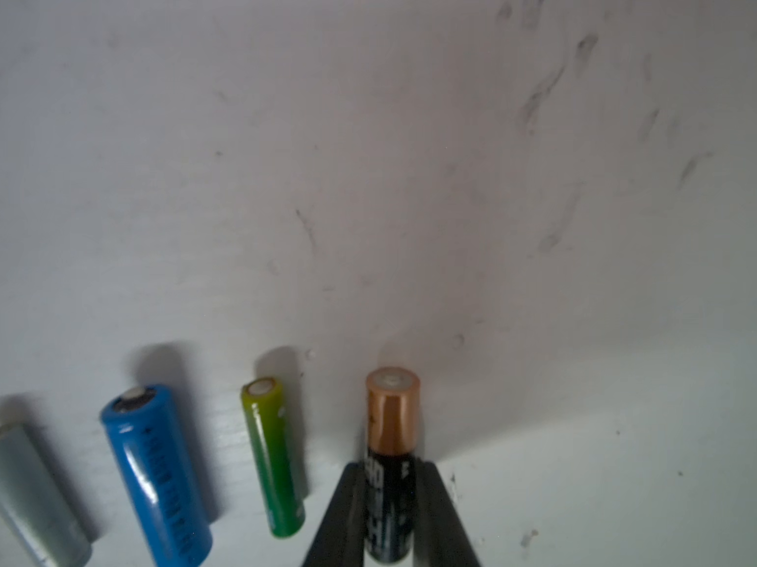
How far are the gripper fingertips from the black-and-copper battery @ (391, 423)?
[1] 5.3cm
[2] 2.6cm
2
